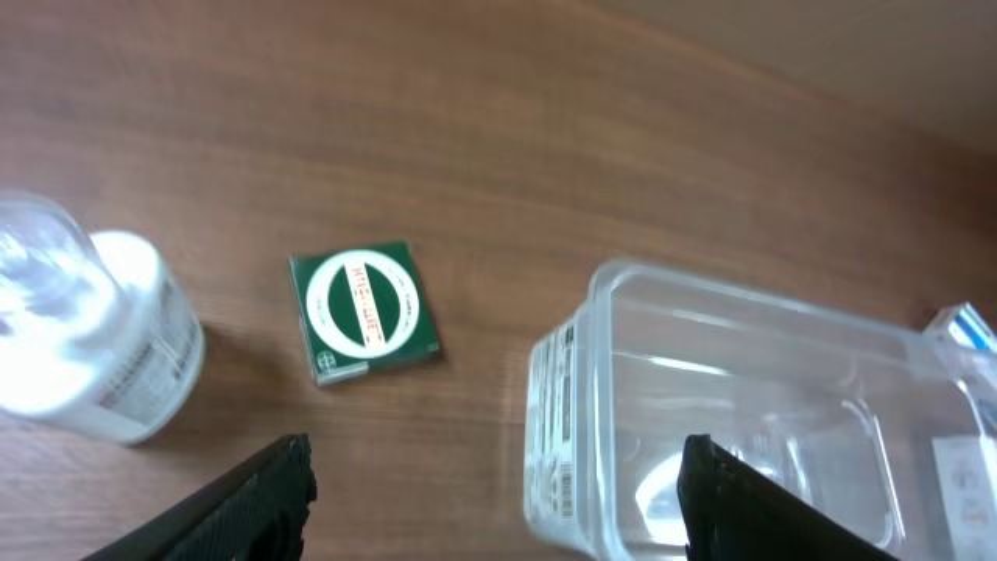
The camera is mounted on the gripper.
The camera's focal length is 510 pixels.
How wide should I open the fingers to get around the green box?
6.2 cm
Depth estimate for the container at (838, 399), please.
38.5 cm
So how far away from us is the green box in this picture?
25.2 cm
Measure how far the container at (838, 399) and the white bottle at (102, 335) are from each other.
45.2 cm
